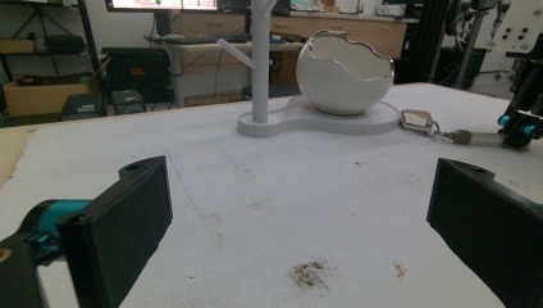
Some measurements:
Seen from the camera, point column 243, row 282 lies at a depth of 15.6 centimeters.
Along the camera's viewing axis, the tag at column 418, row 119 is 39.0 centimeters out.
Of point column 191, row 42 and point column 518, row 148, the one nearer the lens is point column 518, row 148.
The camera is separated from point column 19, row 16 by 225.2 centimeters.
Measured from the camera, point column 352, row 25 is 292.7 centimeters away.
